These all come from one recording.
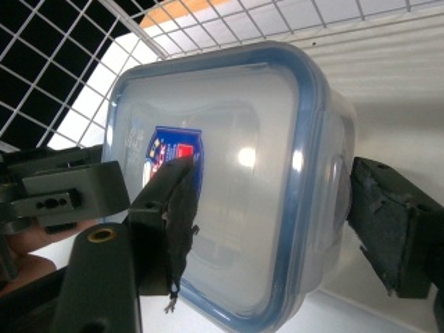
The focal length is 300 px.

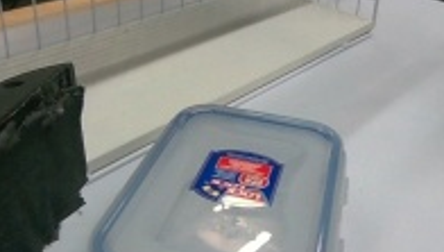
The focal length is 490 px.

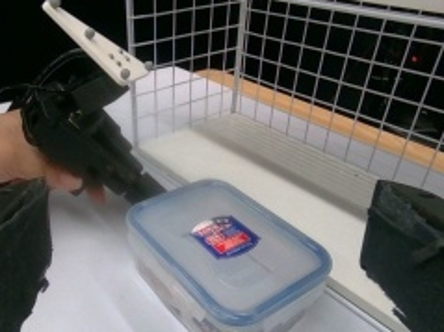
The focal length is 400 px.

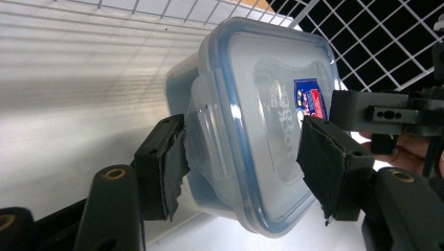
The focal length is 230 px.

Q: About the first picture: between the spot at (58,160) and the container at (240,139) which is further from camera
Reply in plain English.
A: That's the spot at (58,160).
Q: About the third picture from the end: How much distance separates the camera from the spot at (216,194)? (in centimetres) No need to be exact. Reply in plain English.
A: I'd estimate 22 cm.
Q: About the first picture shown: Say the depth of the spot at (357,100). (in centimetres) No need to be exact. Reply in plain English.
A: Depth: 15 cm.
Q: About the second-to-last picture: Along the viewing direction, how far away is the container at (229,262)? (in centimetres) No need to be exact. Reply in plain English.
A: The camera is 24 cm from the container at (229,262).
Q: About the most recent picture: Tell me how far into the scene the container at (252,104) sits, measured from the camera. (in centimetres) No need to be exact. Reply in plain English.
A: About 8 cm.
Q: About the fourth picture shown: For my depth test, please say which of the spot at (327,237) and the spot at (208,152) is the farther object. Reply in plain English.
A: The spot at (327,237), it's more distant.
